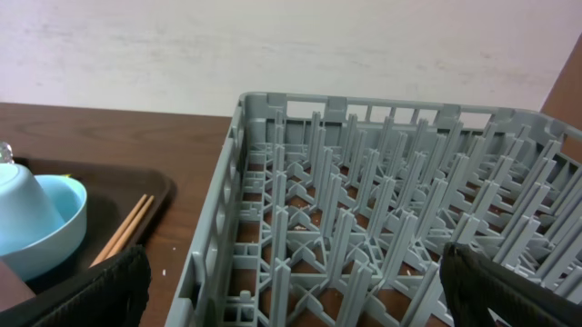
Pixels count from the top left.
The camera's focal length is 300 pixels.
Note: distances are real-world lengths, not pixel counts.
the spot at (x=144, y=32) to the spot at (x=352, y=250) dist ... 51.3 cm.
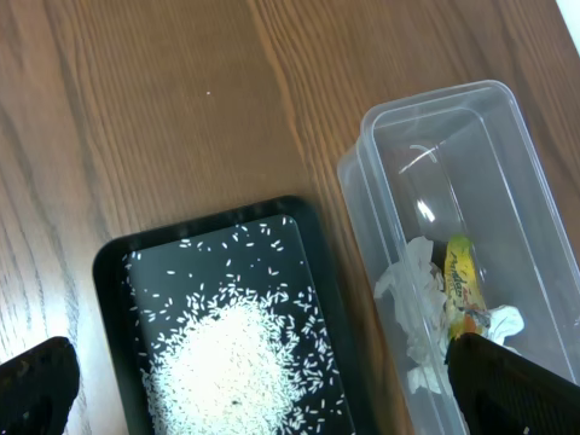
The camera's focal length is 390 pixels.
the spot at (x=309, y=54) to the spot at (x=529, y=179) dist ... 23.0 cm.
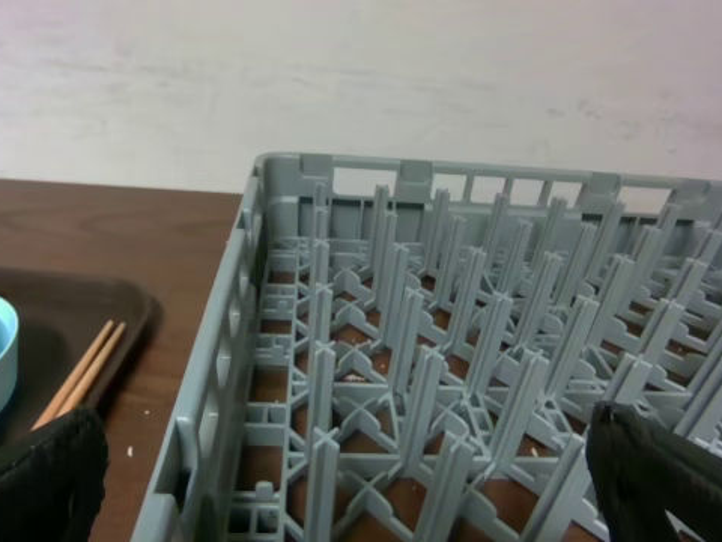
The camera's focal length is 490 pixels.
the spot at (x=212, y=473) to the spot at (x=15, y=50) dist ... 54.5 cm.
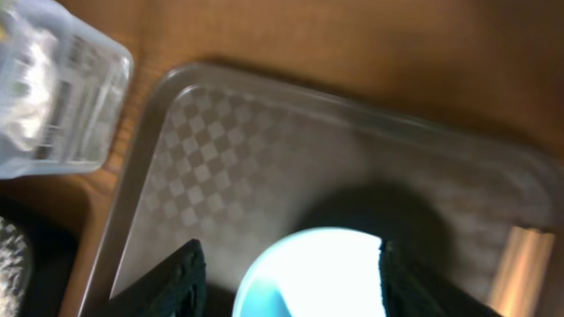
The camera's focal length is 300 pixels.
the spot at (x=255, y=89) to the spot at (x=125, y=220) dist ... 15.2 cm.
